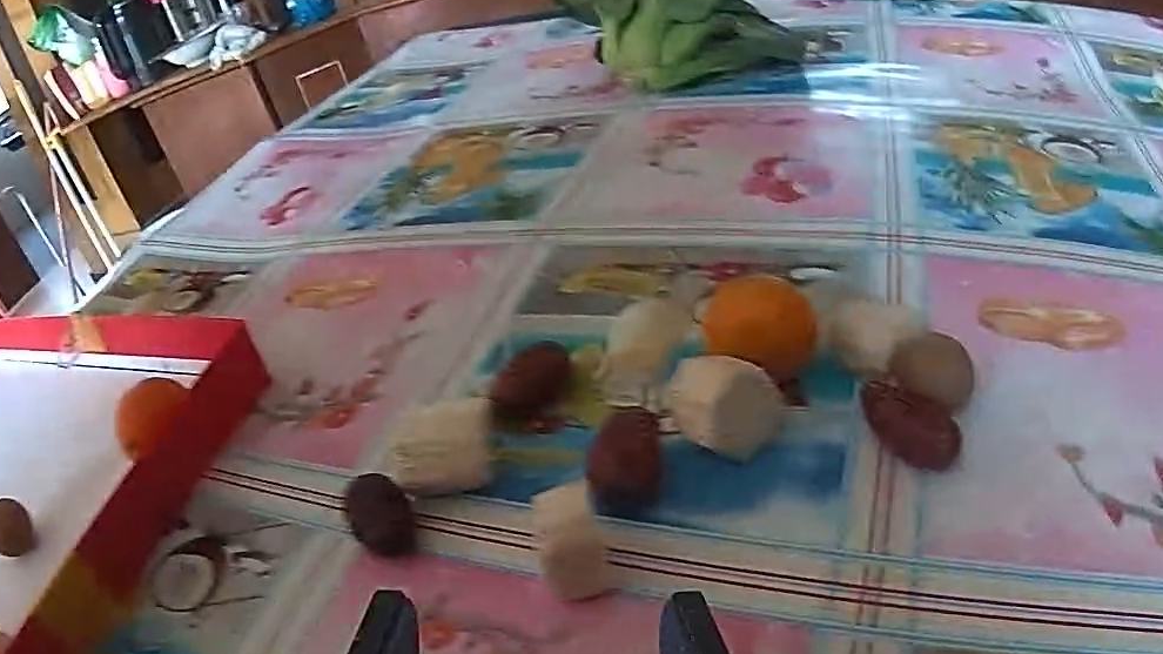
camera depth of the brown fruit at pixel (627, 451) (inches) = 7
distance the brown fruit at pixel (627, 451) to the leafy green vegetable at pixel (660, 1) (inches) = 12
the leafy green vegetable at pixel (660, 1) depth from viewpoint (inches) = 15
